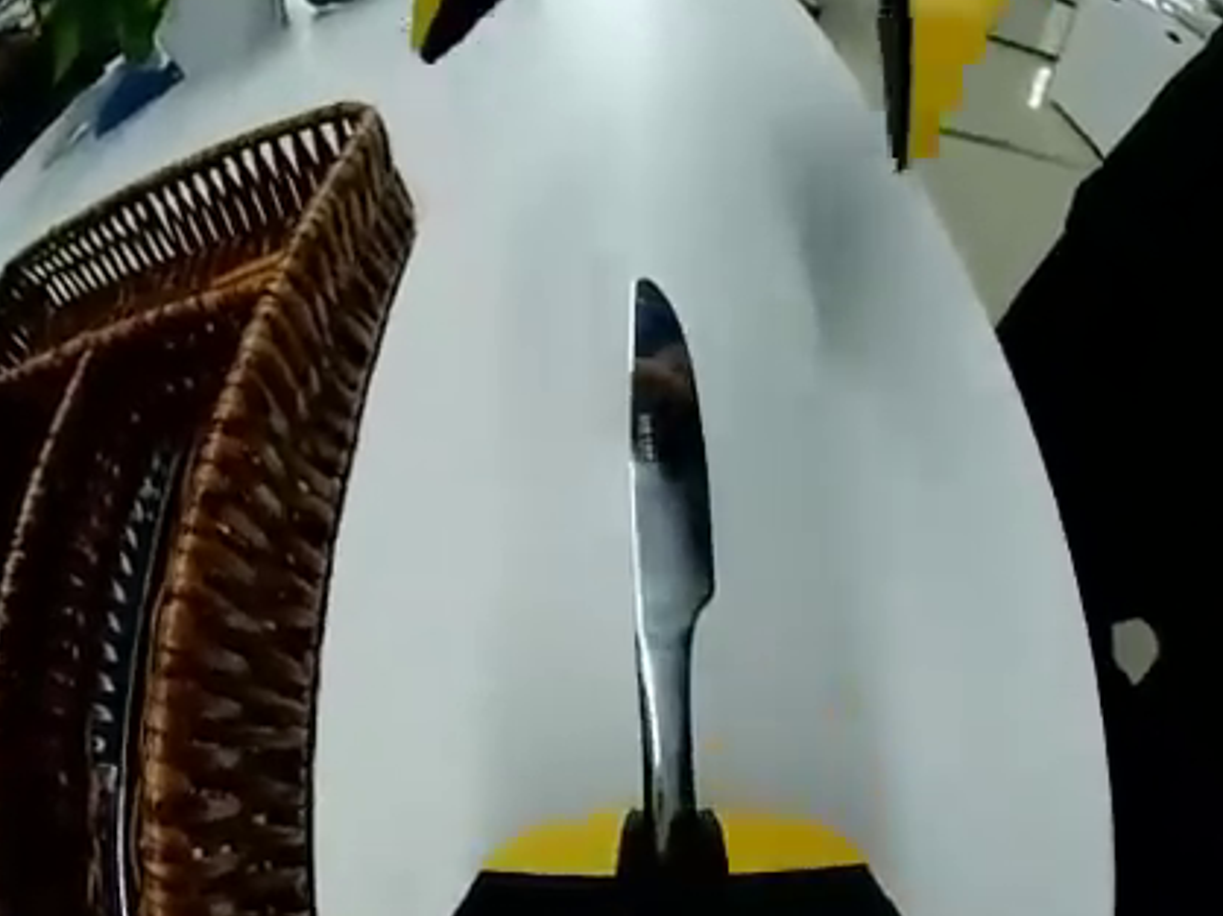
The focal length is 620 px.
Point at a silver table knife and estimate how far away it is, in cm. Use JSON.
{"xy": [668, 487], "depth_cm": 14.0}
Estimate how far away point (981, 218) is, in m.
1.221
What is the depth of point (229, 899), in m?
0.085
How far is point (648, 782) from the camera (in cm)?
11.8
